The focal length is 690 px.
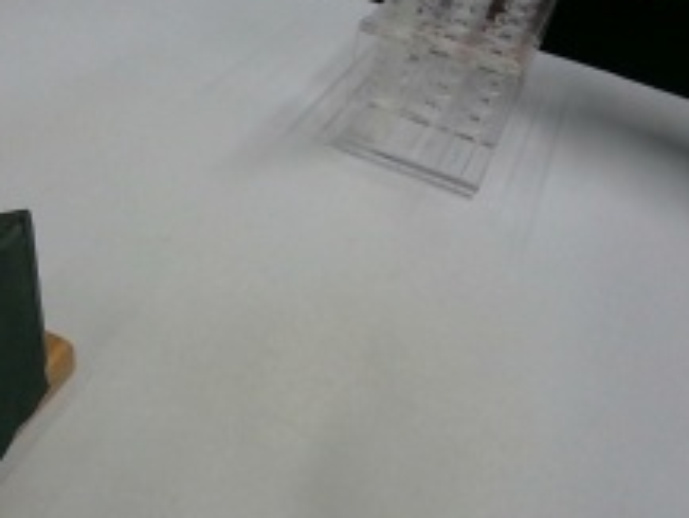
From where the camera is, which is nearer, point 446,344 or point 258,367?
point 258,367

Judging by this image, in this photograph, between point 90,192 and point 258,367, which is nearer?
point 258,367

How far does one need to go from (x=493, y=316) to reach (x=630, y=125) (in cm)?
23.0

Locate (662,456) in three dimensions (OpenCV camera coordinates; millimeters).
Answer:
(114, 71, 259)

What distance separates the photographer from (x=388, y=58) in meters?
0.34

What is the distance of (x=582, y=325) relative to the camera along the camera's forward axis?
0.991ft

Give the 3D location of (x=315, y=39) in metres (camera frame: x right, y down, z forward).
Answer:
(-0.020, -0.152, 0.469)

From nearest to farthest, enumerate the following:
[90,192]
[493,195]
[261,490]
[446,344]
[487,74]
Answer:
[261,490] < [446,344] < [90,192] < [487,74] < [493,195]

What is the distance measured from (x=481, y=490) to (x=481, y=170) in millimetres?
192

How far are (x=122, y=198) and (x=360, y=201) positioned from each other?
113 mm

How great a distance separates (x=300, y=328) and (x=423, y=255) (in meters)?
0.08

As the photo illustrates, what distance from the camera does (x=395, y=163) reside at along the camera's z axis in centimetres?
36.8

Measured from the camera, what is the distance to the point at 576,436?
25.7 cm

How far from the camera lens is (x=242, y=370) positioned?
0.25m

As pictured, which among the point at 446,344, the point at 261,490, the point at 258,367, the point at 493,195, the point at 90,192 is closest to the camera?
the point at 261,490

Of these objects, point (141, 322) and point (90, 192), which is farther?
point (90, 192)

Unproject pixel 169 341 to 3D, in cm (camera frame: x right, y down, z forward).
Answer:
(-6.4, 3.0, 25.3)

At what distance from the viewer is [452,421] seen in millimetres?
252

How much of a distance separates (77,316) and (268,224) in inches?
3.78

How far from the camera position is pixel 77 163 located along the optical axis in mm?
320

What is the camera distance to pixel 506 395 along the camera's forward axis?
0.27m

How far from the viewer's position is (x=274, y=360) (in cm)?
25.6

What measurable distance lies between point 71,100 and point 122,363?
0.18 metres
